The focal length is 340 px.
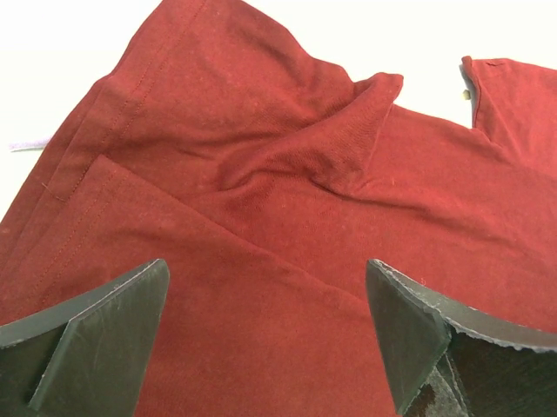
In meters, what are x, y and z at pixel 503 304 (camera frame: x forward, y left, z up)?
(0.304, -0.199, -0.085)

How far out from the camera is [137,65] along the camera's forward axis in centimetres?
21.0

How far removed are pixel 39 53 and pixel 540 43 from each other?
1.773 ft

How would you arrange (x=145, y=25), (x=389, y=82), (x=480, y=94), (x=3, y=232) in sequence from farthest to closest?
(x=480, y=94) → (x=389, y=82) → (x=145, y=25) → (x=3, y=232)

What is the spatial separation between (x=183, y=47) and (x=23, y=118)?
0.10 metres

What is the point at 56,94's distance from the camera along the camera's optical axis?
0.649ft

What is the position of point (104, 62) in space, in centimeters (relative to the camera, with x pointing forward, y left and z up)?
(21.2, 11.3, 9.4)

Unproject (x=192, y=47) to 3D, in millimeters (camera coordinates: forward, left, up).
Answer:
(226, 61, 110)

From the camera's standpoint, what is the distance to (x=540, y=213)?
357 millimetres

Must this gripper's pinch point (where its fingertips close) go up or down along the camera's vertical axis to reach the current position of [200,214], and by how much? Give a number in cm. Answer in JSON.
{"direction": "up", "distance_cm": 2.3}

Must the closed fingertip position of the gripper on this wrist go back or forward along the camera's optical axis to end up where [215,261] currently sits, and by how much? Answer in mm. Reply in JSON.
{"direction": "forward", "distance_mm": 74}

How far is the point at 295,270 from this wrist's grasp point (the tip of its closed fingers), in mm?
96

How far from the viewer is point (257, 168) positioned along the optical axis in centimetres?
23.2

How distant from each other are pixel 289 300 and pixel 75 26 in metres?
0.23

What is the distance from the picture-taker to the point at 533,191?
36.1 cm

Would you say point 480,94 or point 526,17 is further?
point 526,17

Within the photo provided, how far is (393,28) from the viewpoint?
13.72 inches

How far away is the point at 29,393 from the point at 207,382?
0.15m

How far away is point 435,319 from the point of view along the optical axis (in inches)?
3.27

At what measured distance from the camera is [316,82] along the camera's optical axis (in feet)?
0.86

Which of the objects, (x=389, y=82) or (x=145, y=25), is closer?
(x=145, y=25)

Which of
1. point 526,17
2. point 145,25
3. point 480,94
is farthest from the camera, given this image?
point 526,17

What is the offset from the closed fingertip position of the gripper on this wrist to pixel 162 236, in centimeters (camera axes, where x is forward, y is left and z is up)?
(6.4, 6.8, 0.8)

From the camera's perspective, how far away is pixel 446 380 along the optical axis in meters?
0.08

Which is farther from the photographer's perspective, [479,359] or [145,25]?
[145,25]

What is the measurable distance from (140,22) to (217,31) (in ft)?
0.17

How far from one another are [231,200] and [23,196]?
118mm
